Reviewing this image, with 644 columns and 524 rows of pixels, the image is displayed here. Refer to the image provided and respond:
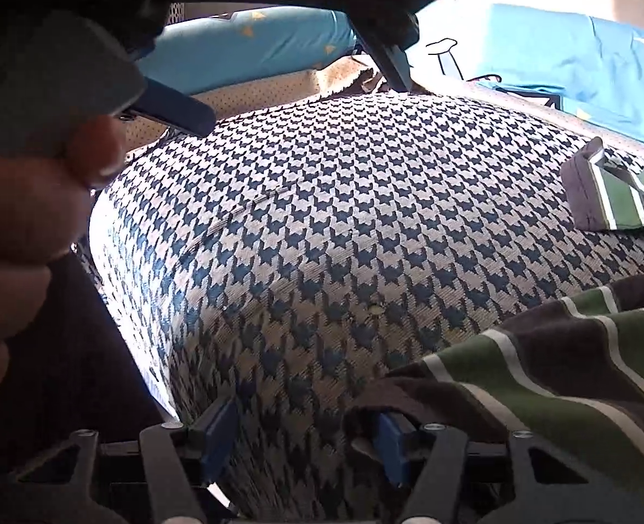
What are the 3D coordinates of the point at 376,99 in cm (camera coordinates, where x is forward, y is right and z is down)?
(56.9, 8.1, -24.2)

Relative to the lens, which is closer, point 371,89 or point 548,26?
point 548,26

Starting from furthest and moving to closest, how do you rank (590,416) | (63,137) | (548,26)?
(548,26) > (590,416) > (63,137)

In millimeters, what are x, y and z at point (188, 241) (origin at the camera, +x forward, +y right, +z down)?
(301, -101, -17)

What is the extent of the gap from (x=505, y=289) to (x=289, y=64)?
21.06 inches

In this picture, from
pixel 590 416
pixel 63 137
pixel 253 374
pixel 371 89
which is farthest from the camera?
pixel 371 89

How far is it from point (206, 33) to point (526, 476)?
0.615 metres

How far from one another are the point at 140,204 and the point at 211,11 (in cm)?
66.0

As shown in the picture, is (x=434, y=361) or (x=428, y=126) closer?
(x=434, y=361)

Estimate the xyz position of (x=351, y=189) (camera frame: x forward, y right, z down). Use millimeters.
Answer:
(342, 25, -62)

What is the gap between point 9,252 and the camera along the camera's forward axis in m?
0.071

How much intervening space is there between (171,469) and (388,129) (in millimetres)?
451

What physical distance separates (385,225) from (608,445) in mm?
207

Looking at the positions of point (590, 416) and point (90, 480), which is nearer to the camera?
point (90, 480)

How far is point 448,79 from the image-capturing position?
58.3 cm

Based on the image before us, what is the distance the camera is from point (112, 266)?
1.178 ft

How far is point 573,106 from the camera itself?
44.6 cm

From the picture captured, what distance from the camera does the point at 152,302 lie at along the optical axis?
0.285 metres

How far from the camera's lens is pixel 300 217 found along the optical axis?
1.003 feet

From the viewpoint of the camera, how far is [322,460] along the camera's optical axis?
0.163 metres

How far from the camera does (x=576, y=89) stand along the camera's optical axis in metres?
0.444

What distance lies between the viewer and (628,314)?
164 mm

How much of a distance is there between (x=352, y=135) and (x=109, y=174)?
391 mm
